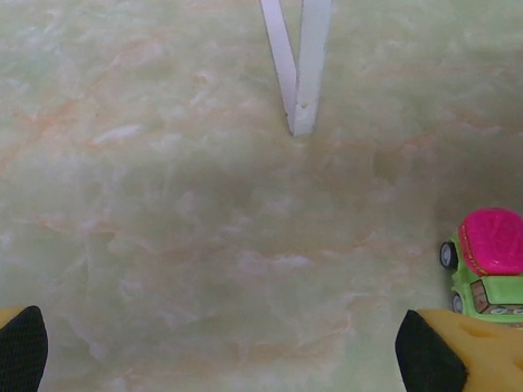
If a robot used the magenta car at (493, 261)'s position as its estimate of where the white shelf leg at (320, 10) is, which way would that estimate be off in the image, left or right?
right
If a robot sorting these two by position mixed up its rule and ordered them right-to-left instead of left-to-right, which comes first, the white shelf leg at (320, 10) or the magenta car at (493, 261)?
the magenta car
